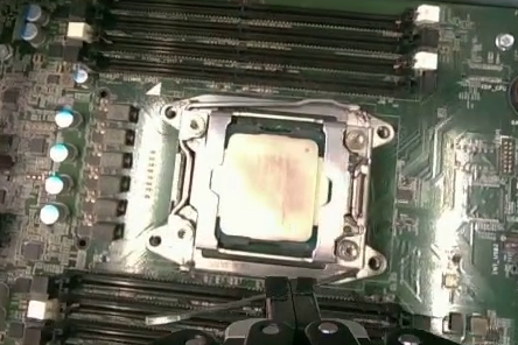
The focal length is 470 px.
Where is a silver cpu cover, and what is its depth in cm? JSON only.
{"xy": [271, 203], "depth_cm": 19.2}
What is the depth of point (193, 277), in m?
0.196
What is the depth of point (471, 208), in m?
0.198
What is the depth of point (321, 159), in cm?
19.6
